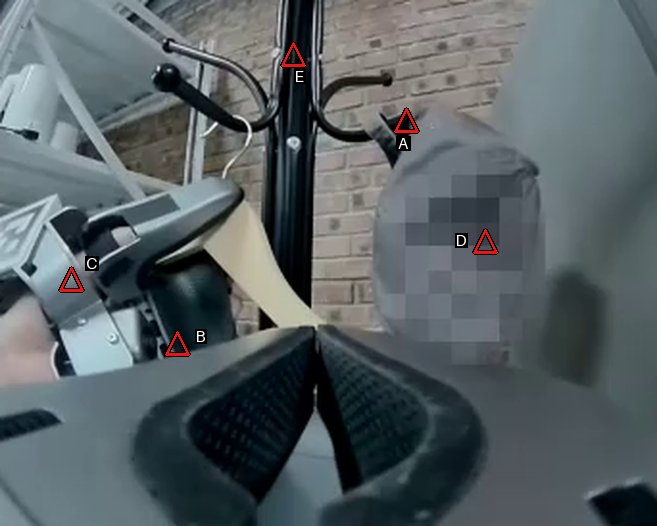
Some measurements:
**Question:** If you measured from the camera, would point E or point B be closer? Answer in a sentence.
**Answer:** Of point E and point B, the shallower in depth is point B.

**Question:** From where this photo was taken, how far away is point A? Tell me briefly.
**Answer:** The scene depth at point A is 22 cm.

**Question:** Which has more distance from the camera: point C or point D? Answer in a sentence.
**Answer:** Of point D and point C, the more remote from the camera is point D.

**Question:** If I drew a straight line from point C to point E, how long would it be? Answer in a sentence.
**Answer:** A string stretched from point C to point E would measure 25 cm.

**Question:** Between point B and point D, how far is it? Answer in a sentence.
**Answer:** The distance from point D to point B is 20 cm.

